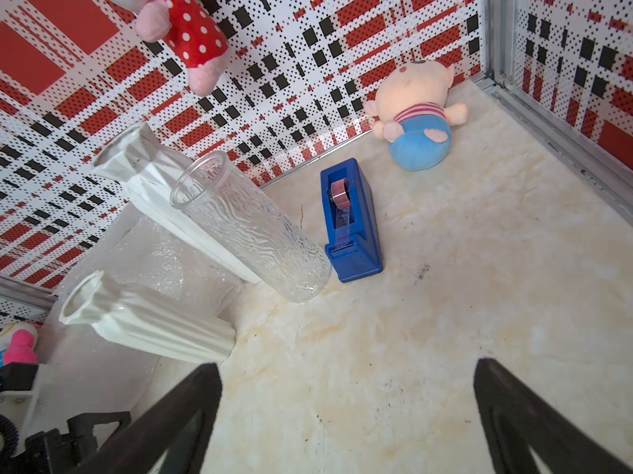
### how about point (x=403, y=180), is it farther than 39 inches from the camera
Answer yes or no.
No

### Estimate depth: point (x=399, y=293).
12.5 inches

### Does point (x=258, y=60) sit beyond the 8 inches mark from the camera? Answer yes or no.
Yes

### I'd like to know which is nearer the camera: point (x=160, y=417) or point (x=490, y=145).
Point (x=160, y=417)

